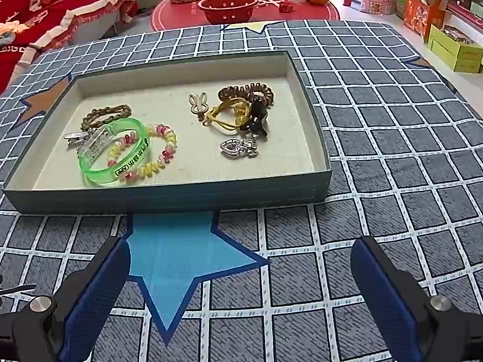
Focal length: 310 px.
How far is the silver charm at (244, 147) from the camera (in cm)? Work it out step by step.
True span ≈ 3.3 cm
Endpoints: (221, 148), (257, 147)
Apparent span = √((257 − 221)² + (148 − 147)²) = 36 px
Depth = focal length × true span / apparent span = 310 × 3.3 / 36 = 28.4 cm
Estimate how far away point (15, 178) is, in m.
0.245
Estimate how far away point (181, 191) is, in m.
0.220
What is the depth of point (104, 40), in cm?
56.1
